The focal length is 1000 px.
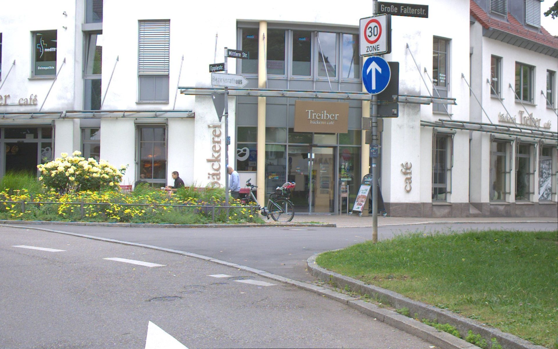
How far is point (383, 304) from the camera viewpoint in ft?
31.9

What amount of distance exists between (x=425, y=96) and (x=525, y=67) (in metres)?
7.80

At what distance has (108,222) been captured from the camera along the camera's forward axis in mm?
22543

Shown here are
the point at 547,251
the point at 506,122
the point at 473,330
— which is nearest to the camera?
the point at 473,330

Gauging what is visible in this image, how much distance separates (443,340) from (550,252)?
5.40 m

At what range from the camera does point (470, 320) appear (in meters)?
8.05

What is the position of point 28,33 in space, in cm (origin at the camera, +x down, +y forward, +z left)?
(-471, 3434, 857)

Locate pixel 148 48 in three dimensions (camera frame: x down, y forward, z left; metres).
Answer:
(-4.02, 32.79, 4.25)

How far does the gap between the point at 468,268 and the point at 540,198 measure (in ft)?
103

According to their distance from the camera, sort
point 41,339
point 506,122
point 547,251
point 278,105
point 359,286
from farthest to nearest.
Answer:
1. point 506,122
2. point 278,105
3. point 547,251
4. point 359,286
5. point 41,339

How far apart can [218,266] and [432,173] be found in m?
21.5

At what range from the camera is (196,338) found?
27.7 feet

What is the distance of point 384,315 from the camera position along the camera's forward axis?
921 centimetres

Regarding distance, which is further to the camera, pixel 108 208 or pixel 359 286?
pixel 108 208

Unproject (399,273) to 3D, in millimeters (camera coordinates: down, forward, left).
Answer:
(1170, 11491, -1413)

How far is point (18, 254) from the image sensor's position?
52.8 ft

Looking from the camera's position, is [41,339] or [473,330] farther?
[41,339]

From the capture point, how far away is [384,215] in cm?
3352

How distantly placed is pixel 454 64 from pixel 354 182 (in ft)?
20.9

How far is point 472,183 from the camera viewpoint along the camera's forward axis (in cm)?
3641

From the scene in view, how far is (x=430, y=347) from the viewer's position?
7923 mm

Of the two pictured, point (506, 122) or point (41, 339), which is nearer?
point (41, 339)

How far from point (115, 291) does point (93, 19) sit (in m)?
23.9
